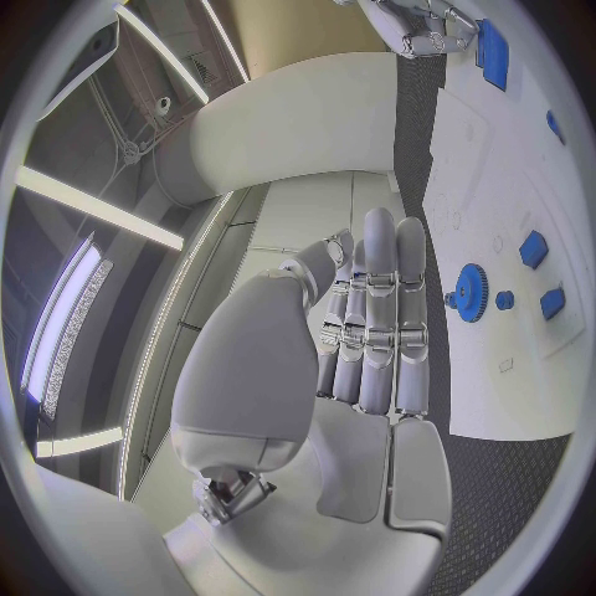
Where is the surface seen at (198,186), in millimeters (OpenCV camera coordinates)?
(-1073, -939, 1420)

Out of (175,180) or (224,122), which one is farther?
(175,180)

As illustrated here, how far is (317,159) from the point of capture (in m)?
1.101

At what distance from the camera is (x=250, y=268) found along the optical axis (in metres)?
1.243

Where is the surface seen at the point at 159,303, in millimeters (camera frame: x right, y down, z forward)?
(-1359, 32, 1289)

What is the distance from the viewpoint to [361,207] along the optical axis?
121.6cm

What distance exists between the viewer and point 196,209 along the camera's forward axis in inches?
67.31

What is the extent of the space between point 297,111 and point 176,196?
5.179 ft

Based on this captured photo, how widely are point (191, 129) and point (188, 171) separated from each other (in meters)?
0.402

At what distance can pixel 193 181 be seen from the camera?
54.01 inches

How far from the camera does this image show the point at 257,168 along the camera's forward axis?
1.230 metres

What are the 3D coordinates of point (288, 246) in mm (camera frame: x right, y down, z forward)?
(-94, -317, 1234)

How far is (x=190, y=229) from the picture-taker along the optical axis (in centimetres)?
159.4

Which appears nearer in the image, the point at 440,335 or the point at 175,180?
the point at 440,335

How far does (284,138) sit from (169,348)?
195.4 centimetres

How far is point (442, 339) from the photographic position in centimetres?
24.6

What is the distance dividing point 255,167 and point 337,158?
67.3cm

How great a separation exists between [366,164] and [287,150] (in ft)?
1.956

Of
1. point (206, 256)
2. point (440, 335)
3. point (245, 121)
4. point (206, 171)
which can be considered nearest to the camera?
point (440, 335)

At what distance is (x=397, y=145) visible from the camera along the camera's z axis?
50.1cm

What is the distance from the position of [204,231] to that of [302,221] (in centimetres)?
110.6

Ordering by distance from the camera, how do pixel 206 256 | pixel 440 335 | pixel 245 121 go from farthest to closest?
pixel 206 256 → pixel 245 121 → pixel 440 335

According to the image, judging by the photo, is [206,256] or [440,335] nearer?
[440,335]
